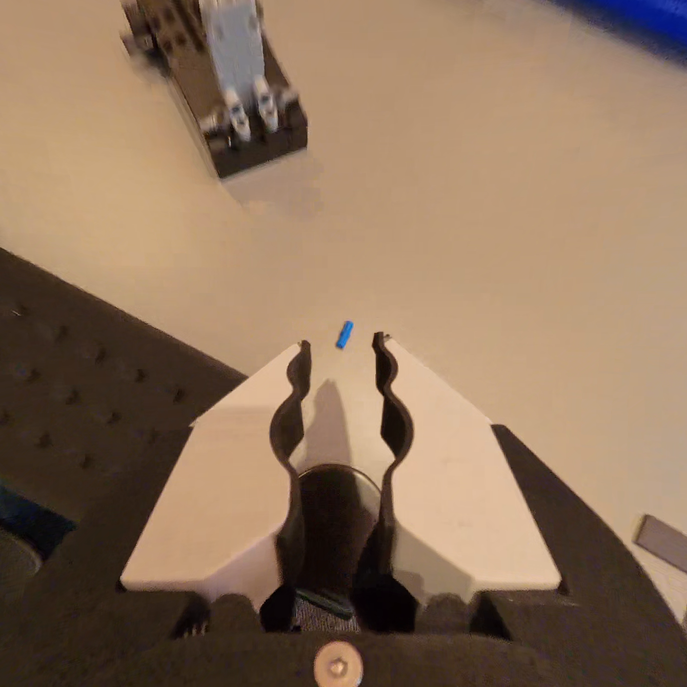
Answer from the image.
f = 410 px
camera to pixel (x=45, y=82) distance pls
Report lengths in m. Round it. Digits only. 0.26
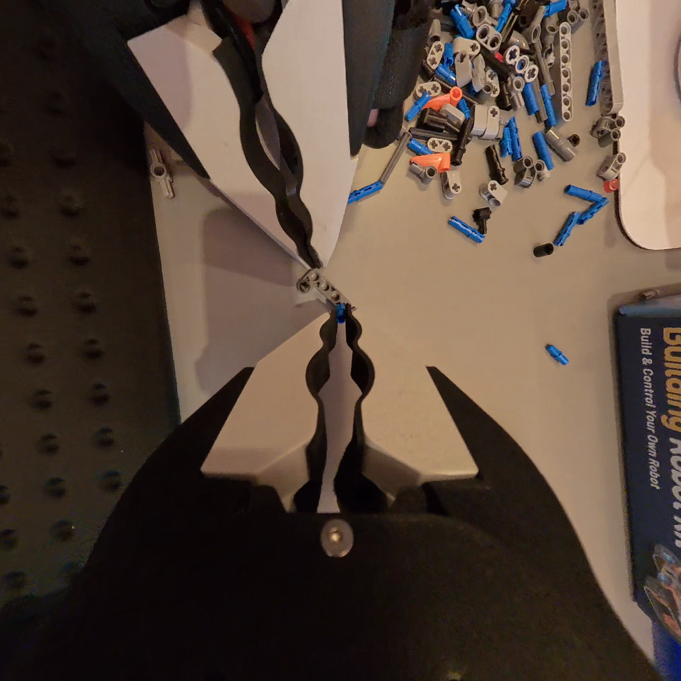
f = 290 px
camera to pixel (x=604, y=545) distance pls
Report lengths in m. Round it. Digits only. 0.21
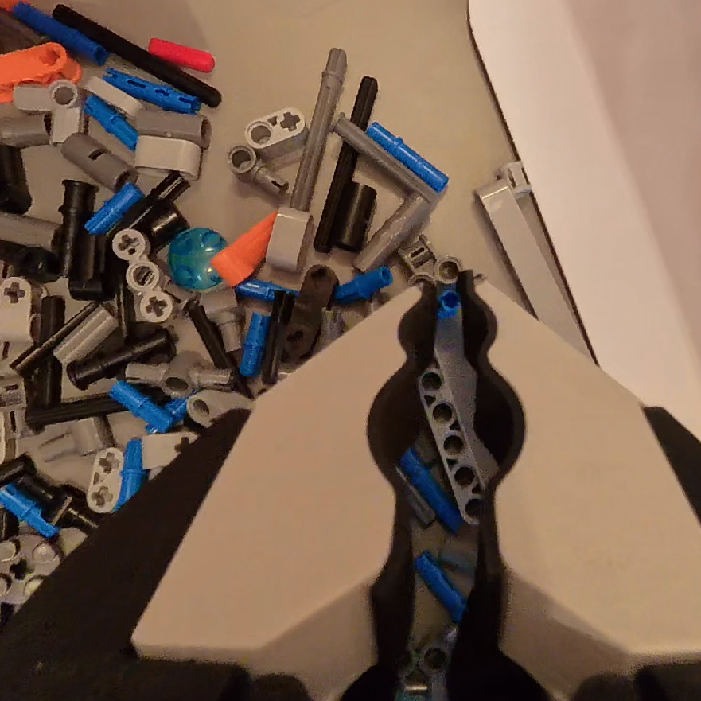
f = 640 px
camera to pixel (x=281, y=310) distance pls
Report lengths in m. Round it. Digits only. 0.16
